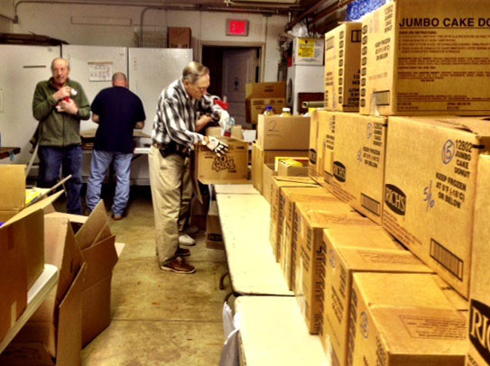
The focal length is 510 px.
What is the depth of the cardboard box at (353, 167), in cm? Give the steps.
Opposite edges: (382, 116), (376, 222)
Actual size ≈ 32.2 cm
Apparent size = √((382 − 376)² + (222 − 116)²) = 106 px
Distance = focal length × actual size / apparent size = 510 × 32.2 / 106 = 154.9 cm
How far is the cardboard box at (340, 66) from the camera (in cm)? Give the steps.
Opposite edges: (344, 22), (341, 111)
Actual size ≈ 31.0 cm
Apparent size = √((344 − 341)² + (111 − 22)²) = 89 px
Distance = focal length × actual size / apparent size = 510 × 31.0 / 89 = 177.6 cm
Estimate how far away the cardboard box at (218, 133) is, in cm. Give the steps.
Opposite edges: (206, 128), (242, 132)
Actual size ≈ 28.5 cm
Apparent size = √((242 − 206)² + (132 − 128)²) = 36 px
Distance = focal length × actual size / apparent size = 510 × 28.5 / 36 = 403.8 cm
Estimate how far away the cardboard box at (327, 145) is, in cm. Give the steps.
Opposite edges: (328, 111), (323, 185)
Actual size ≈ 28.1 cm
Apparent size = √((328 − 323)² + (185 − 111)²) = 74 px
Distance = focal length × actual size / apparent size = 510 × 28.1 / 74 = 193.7 cm
